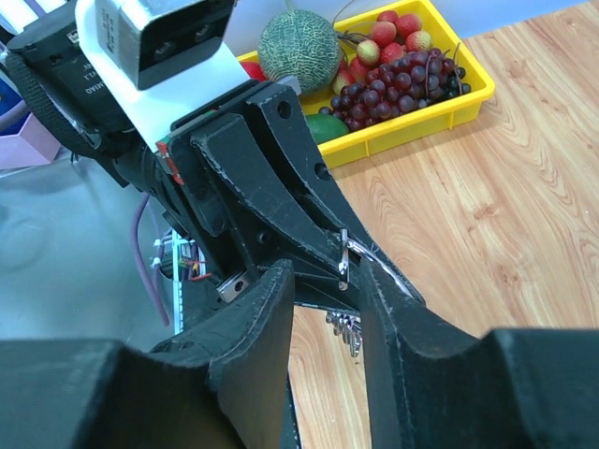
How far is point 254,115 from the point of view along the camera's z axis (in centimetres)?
17.2

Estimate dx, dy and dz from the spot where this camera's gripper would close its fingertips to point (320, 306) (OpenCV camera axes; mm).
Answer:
(6, 24, 53)

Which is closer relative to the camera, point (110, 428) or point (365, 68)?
point (110, 428)

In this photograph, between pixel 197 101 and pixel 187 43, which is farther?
pixel 197 101

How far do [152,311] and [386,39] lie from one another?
511mm

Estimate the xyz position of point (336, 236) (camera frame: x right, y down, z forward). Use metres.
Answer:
(0.017, 0.005, 0.179)

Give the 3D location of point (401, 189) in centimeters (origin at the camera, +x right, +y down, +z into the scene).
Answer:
(14.0, -4.8, 53.7)

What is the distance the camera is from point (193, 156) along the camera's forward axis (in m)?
0.17

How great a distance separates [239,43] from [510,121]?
436 millimetres

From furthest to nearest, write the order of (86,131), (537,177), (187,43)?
(537,177) → (86,131) → (187,43)

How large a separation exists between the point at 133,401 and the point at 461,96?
0.56 meters

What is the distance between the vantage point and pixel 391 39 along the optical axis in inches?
23.52

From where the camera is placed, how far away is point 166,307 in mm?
531

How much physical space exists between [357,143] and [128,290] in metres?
0.37

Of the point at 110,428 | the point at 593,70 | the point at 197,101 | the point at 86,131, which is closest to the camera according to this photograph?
the point at 110,428

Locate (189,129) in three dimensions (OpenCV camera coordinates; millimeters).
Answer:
(-43, -38, 162)

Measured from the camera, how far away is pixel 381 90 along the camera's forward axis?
1.701 feet

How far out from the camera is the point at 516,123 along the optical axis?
0.55 meters

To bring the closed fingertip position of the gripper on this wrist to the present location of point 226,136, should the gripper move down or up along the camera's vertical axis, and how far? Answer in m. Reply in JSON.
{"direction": "up", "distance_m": 0.052}

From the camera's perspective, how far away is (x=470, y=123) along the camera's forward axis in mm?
563

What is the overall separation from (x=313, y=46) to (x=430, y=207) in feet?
0.88

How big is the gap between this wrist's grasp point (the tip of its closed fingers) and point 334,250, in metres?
0.03

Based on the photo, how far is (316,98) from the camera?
63.7 centimetres

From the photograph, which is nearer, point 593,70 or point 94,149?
point 94,149

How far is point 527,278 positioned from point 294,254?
361 mm

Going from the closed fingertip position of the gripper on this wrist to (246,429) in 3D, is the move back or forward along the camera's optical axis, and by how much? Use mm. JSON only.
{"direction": "back", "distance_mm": 79}

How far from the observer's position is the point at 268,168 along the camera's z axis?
171 mm
